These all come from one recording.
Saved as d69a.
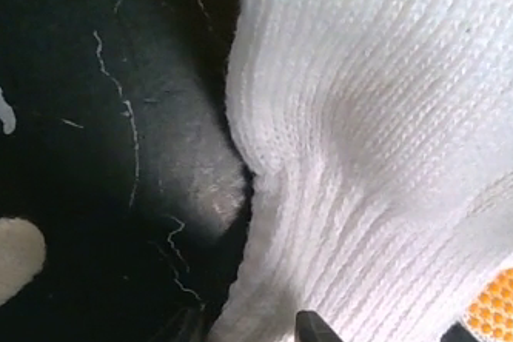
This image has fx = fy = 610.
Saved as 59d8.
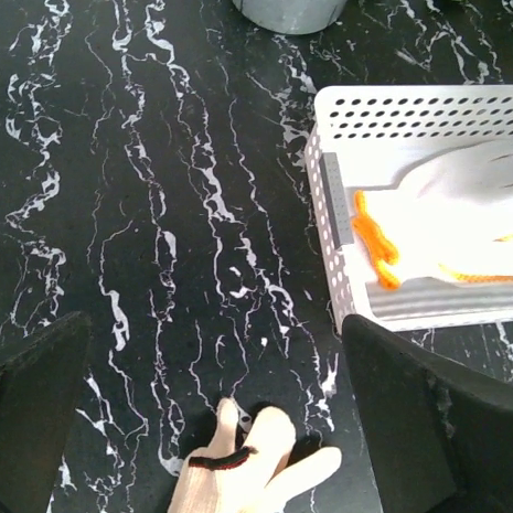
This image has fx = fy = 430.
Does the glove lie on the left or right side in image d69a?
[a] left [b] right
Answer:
b
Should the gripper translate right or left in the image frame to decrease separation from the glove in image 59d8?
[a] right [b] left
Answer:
a
